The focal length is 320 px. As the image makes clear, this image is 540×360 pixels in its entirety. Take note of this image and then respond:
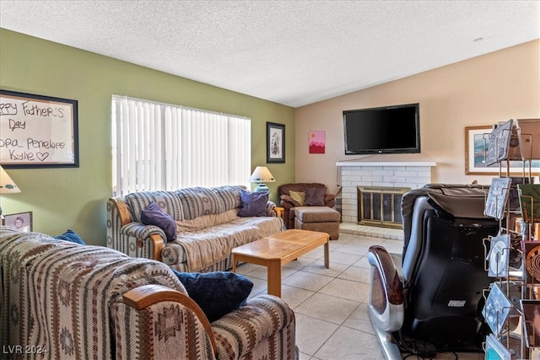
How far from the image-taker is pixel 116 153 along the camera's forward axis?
356 centimetres

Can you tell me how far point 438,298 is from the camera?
1.82 m

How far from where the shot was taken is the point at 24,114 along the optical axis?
2811mm

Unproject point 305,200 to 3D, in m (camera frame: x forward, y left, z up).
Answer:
(6.00, -0.67, -0.38)

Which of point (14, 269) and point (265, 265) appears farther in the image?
point (265, 265)

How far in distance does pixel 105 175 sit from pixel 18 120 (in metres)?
0.92

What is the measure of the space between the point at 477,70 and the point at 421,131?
1.22 metres

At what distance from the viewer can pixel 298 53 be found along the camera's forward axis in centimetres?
393

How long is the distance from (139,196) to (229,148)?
1.88 metres

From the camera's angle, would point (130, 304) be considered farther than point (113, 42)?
No

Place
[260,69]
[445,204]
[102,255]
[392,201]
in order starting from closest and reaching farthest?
[102,255] → [445,204] → [260,69] → [392,201]

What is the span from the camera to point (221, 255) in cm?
341

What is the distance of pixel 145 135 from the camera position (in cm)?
386

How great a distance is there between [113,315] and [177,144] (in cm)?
353

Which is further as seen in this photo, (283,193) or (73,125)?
(283,193)

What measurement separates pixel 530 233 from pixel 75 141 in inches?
140

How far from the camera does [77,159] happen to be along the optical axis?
3.20 meters

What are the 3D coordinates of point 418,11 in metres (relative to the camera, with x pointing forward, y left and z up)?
(3.30, -1.54, 1.74)

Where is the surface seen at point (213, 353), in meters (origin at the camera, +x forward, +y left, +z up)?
(1.04, 0.18, -0.56)

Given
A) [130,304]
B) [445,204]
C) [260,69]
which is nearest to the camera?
[130,304]

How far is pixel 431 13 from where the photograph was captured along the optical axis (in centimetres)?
338

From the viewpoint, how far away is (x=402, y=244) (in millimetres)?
4973

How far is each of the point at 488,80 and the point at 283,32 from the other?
3.67 m
